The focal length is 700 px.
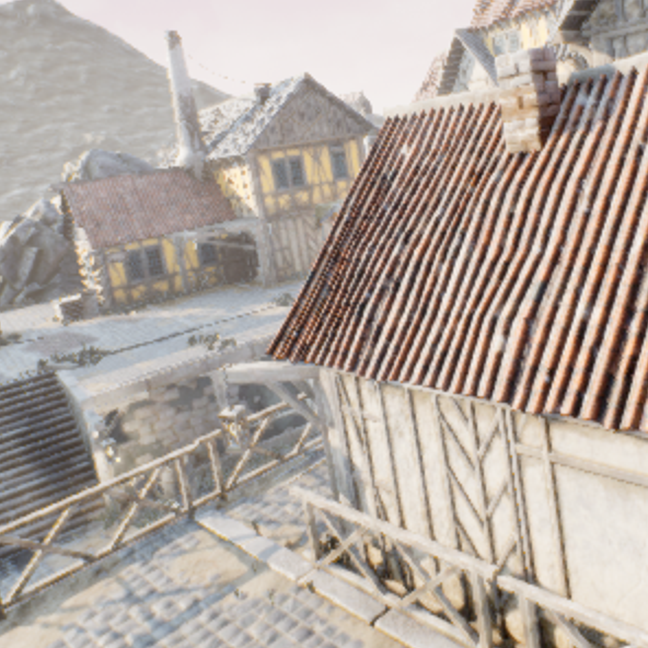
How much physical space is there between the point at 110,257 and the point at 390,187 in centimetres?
2322

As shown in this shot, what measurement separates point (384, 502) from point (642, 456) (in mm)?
3756

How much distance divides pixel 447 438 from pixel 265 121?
79.8 ft

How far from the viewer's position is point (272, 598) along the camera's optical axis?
949 centimetres

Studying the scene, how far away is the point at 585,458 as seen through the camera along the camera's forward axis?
633 cm

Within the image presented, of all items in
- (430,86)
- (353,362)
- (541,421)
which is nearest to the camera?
(541,421)

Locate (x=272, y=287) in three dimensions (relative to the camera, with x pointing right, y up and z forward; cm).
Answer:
(-214, 170, 3079)

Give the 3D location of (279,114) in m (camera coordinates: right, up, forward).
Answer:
(-1.92, 9.29, 30.23)

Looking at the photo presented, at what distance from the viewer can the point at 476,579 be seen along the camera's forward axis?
7461 mm

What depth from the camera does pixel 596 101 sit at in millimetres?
7723

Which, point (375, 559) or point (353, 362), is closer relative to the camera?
point (353, 362)

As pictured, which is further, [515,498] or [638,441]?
[515,498]

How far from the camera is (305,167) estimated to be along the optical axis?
31.5 m

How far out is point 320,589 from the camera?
31.3 ft

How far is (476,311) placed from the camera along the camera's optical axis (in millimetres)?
7513

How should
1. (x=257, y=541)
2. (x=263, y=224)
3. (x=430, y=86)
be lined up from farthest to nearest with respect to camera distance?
1. (x=430, y=86)
2. (x=263, y=224)
3. (x=257, y=541)

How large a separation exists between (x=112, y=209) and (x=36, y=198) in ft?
170

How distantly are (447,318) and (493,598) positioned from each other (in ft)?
9.98

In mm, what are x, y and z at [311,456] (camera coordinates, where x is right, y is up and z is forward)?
(-165, -2366, 13412)

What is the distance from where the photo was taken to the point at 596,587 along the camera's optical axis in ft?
21.9

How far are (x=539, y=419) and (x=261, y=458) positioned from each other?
53.4 feet

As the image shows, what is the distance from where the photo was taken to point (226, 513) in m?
12.1

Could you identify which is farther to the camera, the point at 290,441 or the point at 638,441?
the point at 290,441
